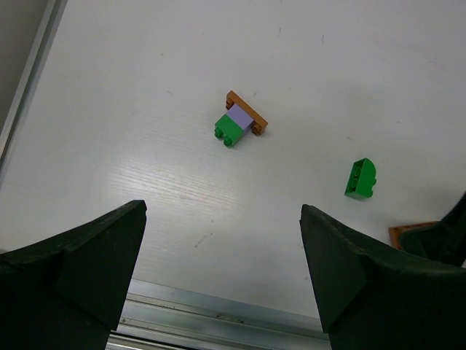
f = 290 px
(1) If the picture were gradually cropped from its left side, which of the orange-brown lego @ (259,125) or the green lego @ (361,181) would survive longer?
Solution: The green lego.
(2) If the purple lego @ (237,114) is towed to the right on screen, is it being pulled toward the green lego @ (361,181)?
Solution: Yes.
